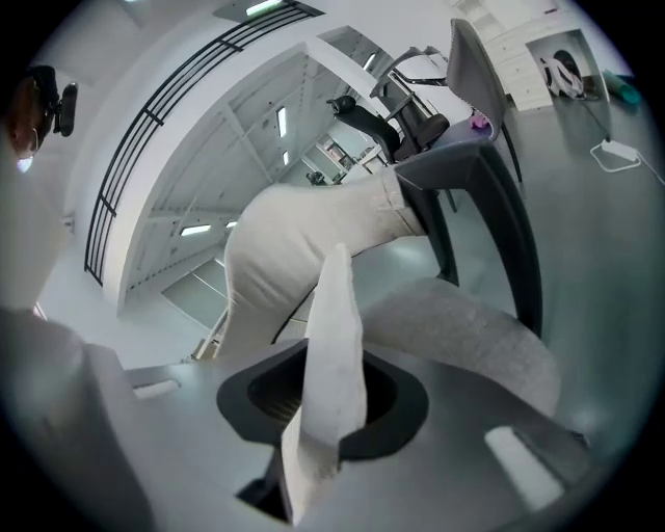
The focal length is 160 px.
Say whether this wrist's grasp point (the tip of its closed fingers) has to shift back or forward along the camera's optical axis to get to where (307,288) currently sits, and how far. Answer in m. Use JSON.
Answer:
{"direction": "forward", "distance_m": 0.285}

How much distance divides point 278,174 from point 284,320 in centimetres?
630.4

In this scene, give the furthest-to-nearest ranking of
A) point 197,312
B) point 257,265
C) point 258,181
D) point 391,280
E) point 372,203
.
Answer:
1. point 258,181
2. point 197,312
3. point 391,280
4. point 257,265
5. point 372,203

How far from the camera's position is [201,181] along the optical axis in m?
2.329

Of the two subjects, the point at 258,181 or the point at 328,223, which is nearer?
the point at 328,223

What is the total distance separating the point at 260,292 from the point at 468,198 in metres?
1.221

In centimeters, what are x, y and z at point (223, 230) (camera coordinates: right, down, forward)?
(-404.4, -123.5, 525.5)

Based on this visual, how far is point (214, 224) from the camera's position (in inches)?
170.22

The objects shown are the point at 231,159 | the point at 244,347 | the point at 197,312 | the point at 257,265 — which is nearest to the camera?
the point at 244,347

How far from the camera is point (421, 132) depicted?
2.806ft

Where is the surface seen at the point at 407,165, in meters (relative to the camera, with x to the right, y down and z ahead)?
(0.079, -0.098, 0.134)

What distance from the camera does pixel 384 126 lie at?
1034mm

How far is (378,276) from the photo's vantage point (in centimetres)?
104.1

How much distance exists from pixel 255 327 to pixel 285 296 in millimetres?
106

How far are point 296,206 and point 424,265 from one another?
78.8 cm

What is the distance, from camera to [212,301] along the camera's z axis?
149.64 inches

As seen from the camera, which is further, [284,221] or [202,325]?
[202,325]

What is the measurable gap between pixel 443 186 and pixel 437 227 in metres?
0.080

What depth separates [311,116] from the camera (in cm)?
386.1

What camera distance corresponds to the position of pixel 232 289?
353 millimetres

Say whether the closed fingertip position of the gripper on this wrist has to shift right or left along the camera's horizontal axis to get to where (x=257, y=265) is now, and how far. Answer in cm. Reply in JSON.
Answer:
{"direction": "left", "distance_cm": 17.8}

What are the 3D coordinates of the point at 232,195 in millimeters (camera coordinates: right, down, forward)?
(-2933, -2003, 4055)

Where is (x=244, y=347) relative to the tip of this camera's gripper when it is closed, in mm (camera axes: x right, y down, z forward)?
(-187, 141, 199)

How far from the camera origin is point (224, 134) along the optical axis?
192.2 cm

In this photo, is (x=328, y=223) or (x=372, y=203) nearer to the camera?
(x=372, y=203)

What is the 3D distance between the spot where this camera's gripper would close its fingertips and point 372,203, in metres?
0.188

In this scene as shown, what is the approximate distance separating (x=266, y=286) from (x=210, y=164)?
3363 mm
